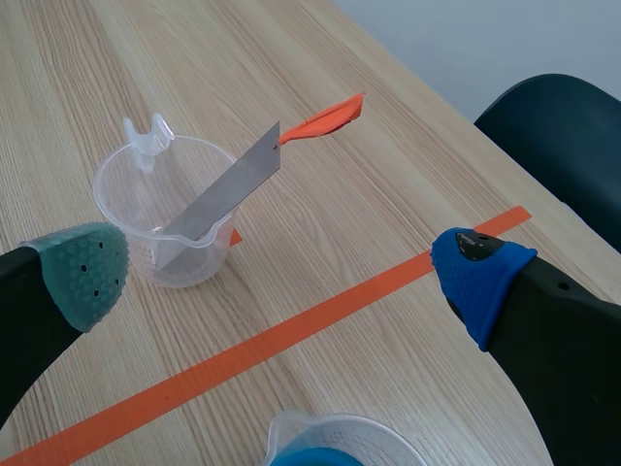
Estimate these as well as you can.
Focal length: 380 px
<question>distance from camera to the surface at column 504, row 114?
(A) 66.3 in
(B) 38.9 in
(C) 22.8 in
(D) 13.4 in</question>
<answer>C</answer>
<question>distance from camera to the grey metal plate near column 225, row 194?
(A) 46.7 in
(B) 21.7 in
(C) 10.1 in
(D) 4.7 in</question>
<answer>C</answer>
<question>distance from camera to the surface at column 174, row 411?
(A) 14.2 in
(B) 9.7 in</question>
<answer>B</answer>
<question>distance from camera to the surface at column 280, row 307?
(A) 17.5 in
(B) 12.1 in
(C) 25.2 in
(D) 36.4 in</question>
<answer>B</answer>
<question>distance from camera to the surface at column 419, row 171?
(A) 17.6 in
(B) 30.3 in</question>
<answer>A</answer>
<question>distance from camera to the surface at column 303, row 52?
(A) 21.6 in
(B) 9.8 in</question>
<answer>A</answer>
